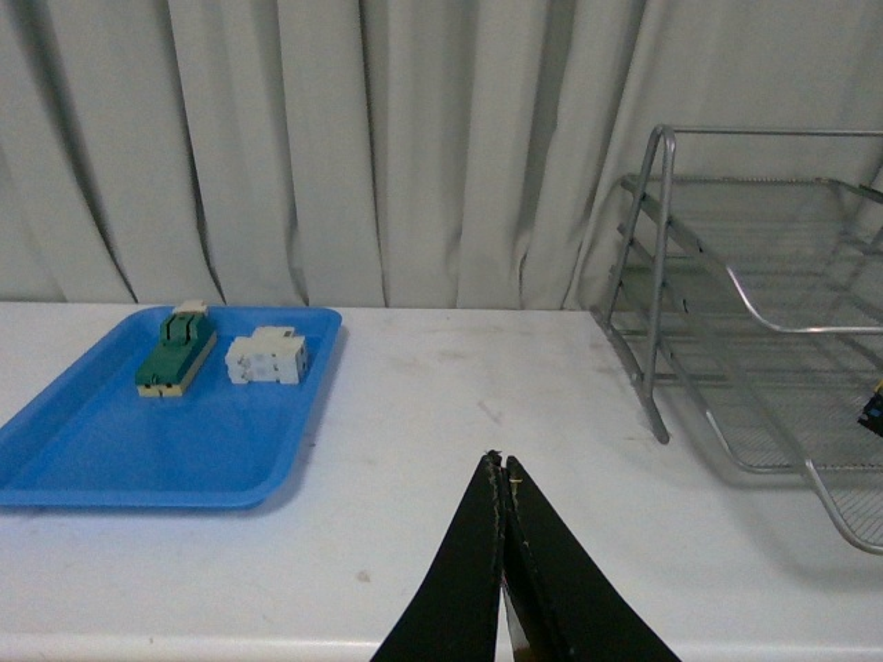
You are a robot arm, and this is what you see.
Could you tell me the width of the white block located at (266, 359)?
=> 81 millimeters
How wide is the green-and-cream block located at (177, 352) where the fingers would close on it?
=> 55 millimeters
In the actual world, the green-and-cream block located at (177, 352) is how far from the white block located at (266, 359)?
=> 102 millimeters
